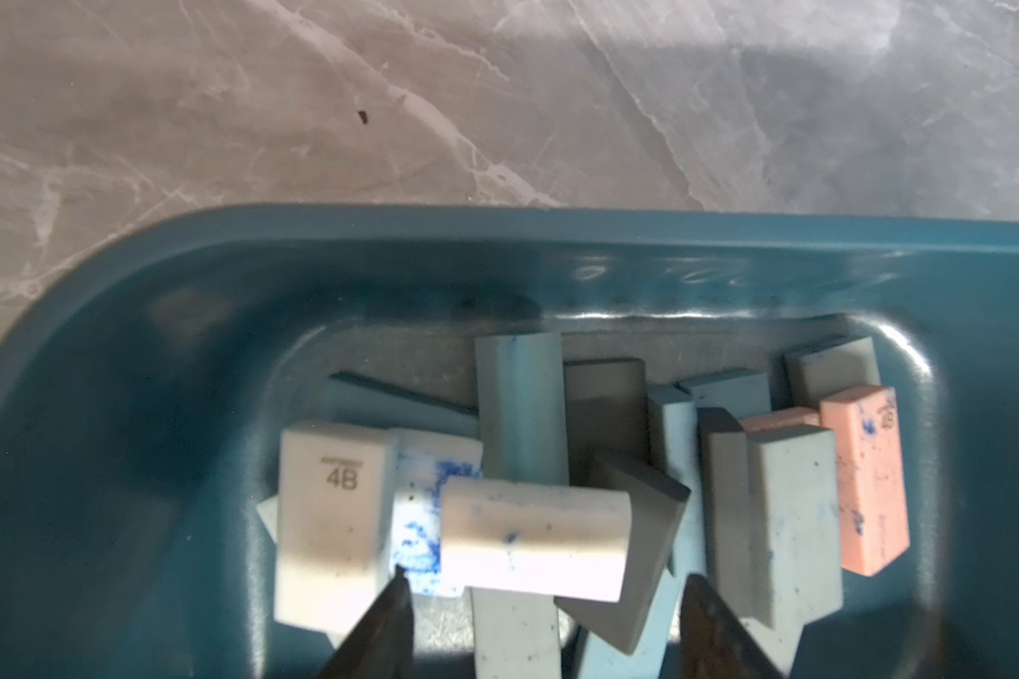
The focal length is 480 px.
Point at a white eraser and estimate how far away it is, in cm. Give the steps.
Position in the image: (534, 539)
Edges: (442, 527), (627, 548)
Apparent size = √((627 − 442)² + (548 − 527)²) = 186 px
Physical size ≈ 4.3 cm
Depth = focal length × physical size / apparent size = 480 × 4.3 / 186 = 11.1 cm
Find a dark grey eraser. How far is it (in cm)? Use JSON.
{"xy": [659, 496], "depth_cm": 11.9}
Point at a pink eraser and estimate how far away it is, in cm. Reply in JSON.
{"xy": [861, 410], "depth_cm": 12.9}
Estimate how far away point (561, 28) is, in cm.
14.5
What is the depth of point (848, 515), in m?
0.13
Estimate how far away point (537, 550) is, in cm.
11.3
